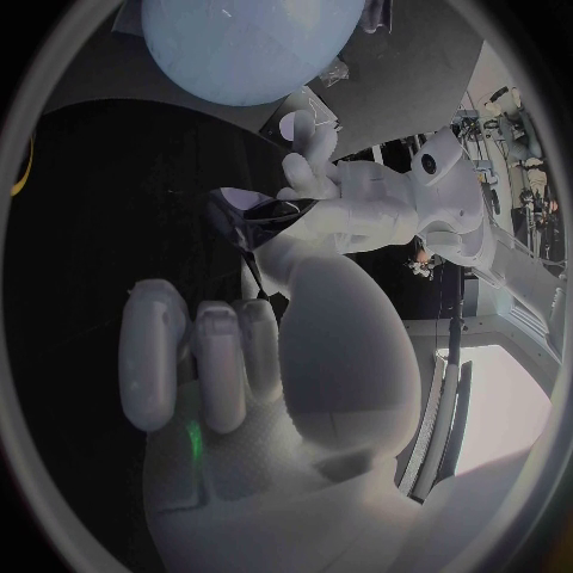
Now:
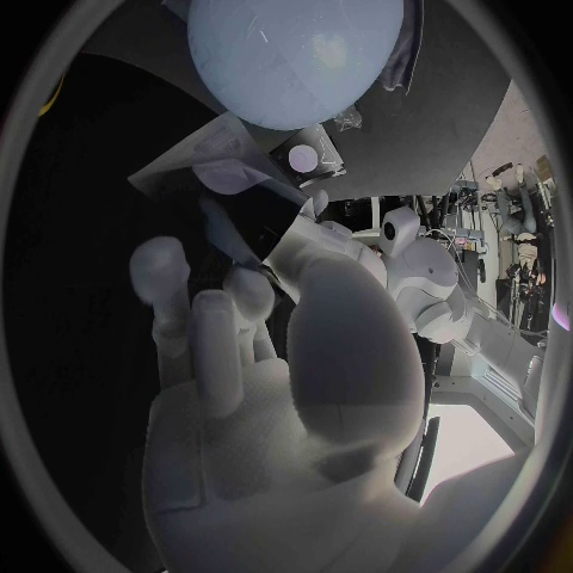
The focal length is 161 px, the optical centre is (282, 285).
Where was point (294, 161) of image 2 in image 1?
[285, 132]
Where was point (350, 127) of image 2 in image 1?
[337, 80]
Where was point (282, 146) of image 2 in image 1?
[271, 119]
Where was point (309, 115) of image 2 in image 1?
[294, 77]
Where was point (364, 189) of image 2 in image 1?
[364, 140]
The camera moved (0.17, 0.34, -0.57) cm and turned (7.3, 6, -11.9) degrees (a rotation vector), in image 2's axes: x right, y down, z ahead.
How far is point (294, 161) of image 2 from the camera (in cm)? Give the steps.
Match in image 1: (285, 132)
Lens distortion: too large to triangulate
Depth by eye ≈ 39.7 cm
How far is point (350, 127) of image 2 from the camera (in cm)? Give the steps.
Match in image 1: (337, 80)
Lens distortion: too large to triangulate
Depth by eye ≈ 27.4 cm
